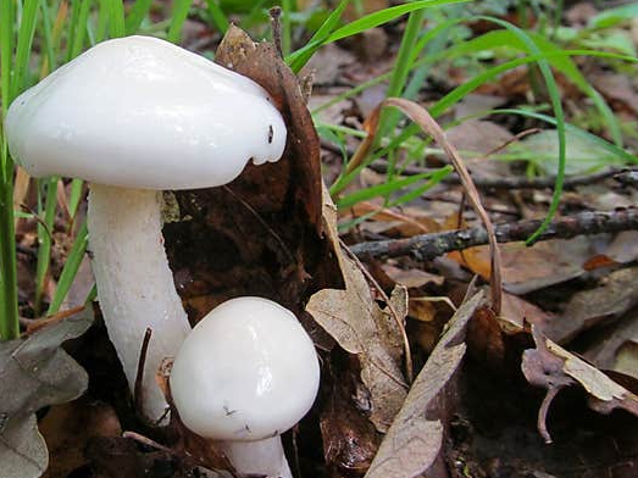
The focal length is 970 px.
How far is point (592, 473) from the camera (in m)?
0.219
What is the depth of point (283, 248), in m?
0.240
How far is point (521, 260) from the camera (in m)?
0.291
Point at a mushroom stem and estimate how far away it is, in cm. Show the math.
Pixel: (134, 285)
Endpoints: (117, 188), (161, 422)
Size in pixels = sqrt((161 - 117)^2 + (422 - 188)^2) = 238 px
True size ≈ 5.4 cm
Distance = focal length * true size / size in pixels = 970 * 5.4 / 238 = 22.0 cm
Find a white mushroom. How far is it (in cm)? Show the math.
Pixel: (131, 167)
Endpoints: (142, 412), (145, 39)
Size in pixels = sqrt((145 - 142)^2 + (412 - 39)^2) = 373 px
True size ≈ 7.4 cm
Distance = focal length * true size / size in pixels = 970 * 7.4 / 373 = 19.2 cm
